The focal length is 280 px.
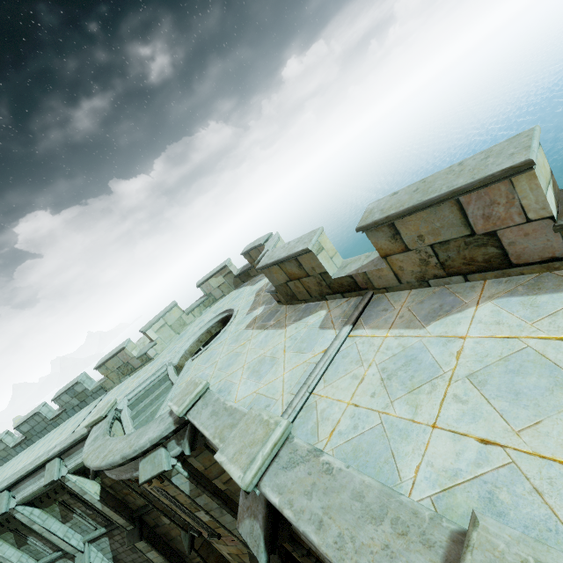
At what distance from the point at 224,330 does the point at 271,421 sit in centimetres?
669

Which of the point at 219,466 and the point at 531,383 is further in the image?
the point at 219,466

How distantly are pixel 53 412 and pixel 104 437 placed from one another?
1094 cm

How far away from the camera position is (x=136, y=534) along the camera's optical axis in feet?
40.1

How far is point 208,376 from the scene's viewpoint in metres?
7.72

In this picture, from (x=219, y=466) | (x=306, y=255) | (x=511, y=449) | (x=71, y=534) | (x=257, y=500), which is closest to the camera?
(x=511, y=449)

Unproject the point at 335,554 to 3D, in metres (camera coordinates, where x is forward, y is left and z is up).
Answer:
(2.33, -0.45, -2.26)

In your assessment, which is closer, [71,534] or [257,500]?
[257,500]

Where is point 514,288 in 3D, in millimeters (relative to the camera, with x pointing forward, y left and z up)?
(3570, -2951, -84)

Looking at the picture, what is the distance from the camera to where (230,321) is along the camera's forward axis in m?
10.6

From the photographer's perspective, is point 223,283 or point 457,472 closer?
point 457,472

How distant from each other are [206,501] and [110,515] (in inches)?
335

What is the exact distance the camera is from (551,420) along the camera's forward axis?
2.27 metres

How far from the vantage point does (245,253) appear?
1395 centimetres

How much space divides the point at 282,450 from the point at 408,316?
8.83 feet

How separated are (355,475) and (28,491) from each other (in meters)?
16.7

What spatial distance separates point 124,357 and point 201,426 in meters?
10.8

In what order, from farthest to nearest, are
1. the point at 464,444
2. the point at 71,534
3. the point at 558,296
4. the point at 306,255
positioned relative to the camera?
the point at 71,534, the point at 306,255, the point at 558,296, the point at 464,444

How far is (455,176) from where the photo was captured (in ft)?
11.8

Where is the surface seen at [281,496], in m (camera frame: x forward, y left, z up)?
(3.09, 0.00, -2.36)

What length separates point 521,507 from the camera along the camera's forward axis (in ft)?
6.54

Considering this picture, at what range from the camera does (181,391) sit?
696cm

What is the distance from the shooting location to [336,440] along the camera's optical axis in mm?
3424
